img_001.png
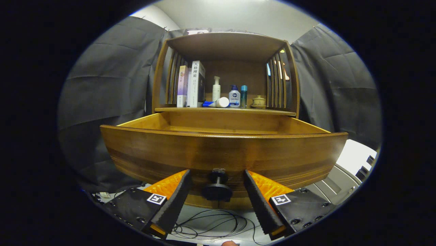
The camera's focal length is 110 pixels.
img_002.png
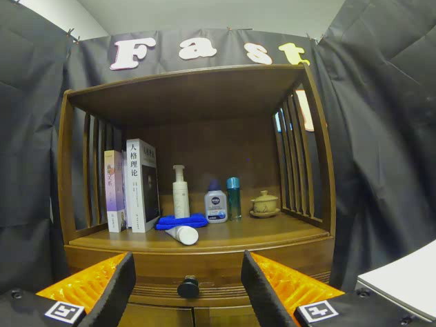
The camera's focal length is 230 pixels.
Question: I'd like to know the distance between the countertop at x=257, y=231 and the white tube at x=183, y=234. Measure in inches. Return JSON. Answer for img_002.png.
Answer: {"answer_in": 6.7}

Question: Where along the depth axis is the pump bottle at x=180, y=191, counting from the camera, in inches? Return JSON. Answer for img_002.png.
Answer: {"answer_in": 24.8}

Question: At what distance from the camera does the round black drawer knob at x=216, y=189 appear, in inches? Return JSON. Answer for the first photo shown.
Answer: {"answer_in": 4.3}

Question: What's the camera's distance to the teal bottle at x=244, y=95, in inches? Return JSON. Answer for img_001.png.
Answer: {"answer_in": 22.6}

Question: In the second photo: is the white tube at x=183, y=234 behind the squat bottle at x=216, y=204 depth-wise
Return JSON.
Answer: {"answer": false}

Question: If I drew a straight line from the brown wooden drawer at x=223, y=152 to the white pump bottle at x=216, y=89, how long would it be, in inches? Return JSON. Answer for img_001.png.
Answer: {"answer_in": 20.0}

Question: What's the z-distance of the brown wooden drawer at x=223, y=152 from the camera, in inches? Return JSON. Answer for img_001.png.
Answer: {"answer_in": 5.2}

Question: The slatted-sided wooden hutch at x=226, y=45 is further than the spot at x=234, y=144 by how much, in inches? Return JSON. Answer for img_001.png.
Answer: {"answer_in": 11.7}

